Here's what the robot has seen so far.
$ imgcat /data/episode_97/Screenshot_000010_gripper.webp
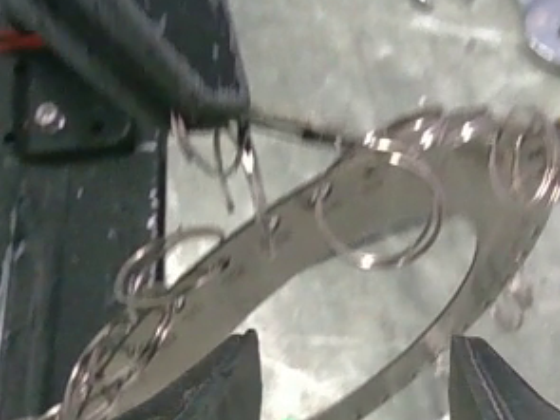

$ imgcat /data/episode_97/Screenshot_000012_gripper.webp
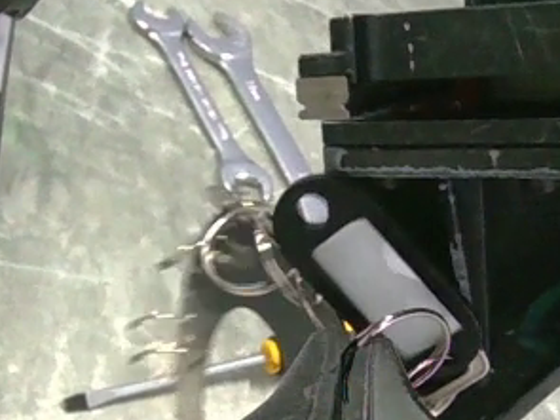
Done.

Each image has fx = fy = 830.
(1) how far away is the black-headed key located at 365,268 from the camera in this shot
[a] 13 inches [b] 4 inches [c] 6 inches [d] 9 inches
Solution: c
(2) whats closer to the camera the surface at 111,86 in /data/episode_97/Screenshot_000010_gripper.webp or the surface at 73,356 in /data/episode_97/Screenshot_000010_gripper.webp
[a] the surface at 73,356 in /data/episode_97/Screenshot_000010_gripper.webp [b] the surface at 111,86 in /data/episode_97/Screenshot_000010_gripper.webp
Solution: b
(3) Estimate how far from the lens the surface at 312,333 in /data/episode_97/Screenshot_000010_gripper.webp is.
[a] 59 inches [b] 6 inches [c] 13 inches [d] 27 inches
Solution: c
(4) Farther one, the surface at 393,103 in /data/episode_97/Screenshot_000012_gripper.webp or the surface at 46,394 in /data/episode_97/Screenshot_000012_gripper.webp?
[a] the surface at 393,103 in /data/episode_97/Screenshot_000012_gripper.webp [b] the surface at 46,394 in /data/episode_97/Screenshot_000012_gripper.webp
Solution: b
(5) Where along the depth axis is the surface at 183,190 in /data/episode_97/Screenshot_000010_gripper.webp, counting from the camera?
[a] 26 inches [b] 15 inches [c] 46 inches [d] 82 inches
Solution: b
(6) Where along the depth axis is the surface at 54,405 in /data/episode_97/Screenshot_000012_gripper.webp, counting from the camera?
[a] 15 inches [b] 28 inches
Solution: a
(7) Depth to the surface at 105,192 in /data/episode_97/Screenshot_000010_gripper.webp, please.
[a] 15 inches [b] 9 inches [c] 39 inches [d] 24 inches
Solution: a
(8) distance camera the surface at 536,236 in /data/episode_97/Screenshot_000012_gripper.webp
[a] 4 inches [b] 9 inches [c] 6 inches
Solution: c
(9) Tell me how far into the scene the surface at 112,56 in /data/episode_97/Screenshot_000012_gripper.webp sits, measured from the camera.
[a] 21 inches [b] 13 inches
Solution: a
